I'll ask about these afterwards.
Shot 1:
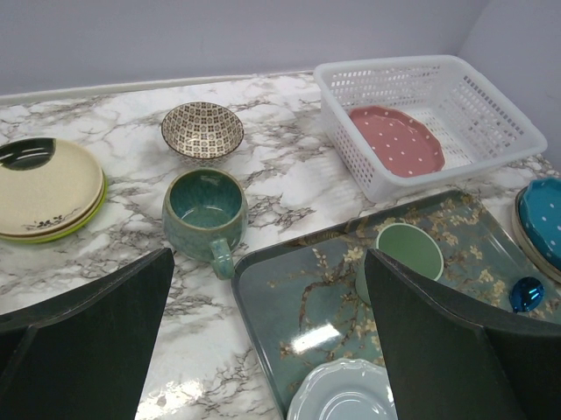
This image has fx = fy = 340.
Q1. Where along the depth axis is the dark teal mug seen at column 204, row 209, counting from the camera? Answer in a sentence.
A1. The dark teal mug seen at column 204, row 209 sits 474 mm from the camera.

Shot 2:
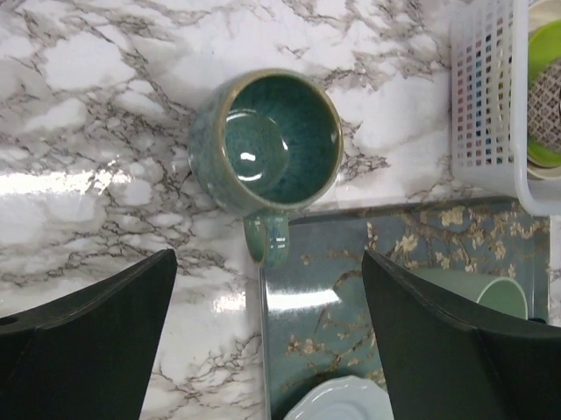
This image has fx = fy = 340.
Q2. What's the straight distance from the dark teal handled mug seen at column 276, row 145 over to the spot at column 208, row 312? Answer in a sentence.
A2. Measured point to point, the dark teal handled mug seen at column 276, row 145 and the spot at column 208, row 312 are 156 mm apart.

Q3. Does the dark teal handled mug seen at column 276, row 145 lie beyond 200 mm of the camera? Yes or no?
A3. Yes

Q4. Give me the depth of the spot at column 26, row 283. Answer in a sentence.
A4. The depth of the spot at column 26, row 283 is 237 mm.

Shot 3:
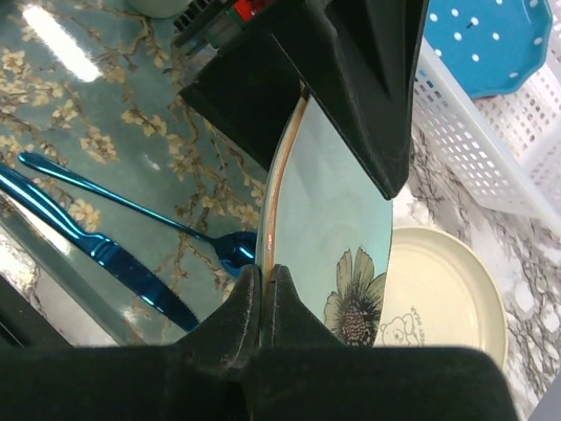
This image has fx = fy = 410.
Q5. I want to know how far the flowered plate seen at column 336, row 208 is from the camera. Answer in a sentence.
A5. The camera depth at the flowered plate seen at column 336, row 208 is 193 mm.

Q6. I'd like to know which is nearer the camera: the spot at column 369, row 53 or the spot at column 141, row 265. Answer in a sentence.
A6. In the comparison between the spot at column 369, row 53 and the spot at column 141, row 265, the closer to the camera is the spot at column 369, row 53.

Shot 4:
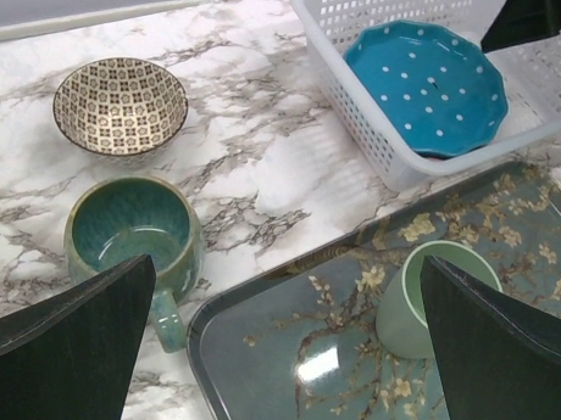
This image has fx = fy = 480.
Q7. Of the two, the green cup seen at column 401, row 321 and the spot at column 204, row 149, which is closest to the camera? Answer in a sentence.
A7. Of the green cup seen at column 401, row 321 and the spot at column 204, row 149, the camera is closer to the green cup seen at column 401, row 321.

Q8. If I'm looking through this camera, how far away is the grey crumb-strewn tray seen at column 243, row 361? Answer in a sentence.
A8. The grey crumb-strewn tray seen at column 243, row 361 appears at a camera distance of 399 mm.

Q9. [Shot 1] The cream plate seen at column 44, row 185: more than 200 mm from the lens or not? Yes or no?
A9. Yes

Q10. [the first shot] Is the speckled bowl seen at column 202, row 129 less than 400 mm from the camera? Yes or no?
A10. No

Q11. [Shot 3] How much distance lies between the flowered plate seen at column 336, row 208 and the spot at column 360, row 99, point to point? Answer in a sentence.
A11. The estimated distance from the spot at column 360, row 99 to the flowered plate seen at column 336, row 208 is 63 mm.

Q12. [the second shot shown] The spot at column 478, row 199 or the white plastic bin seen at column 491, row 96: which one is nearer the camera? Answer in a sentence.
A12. The nearer to the camera, of the spot at column 478, row 199 and the white plastic bin seen at column 491, row 96, is the white plastic bin seen at column 491, row 96.

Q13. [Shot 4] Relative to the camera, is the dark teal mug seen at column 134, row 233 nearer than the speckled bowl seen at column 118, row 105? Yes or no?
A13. Yes

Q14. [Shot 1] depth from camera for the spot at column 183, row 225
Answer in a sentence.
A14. The range from the camera to the spot at column 183, row 225 is 378 mm.

